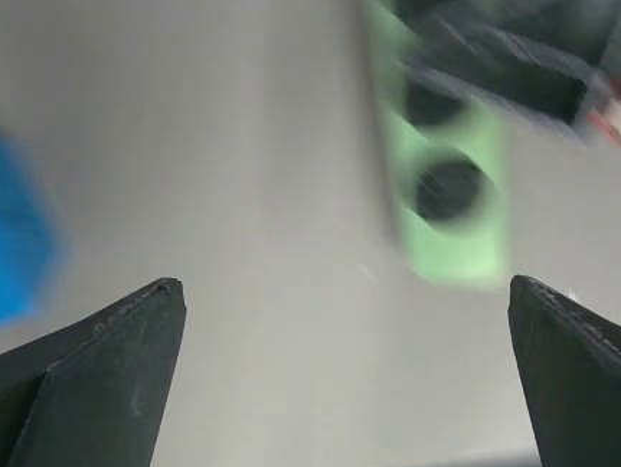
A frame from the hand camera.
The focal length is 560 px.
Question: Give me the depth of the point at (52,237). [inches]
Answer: 10.2 in.

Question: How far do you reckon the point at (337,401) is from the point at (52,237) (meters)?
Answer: 0.179 m.

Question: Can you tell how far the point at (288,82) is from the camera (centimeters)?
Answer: 25.7 cm.

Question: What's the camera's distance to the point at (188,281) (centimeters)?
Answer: 28.4 cm.

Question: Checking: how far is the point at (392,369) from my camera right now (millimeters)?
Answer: 331 mm.

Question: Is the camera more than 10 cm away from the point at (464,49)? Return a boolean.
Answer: True

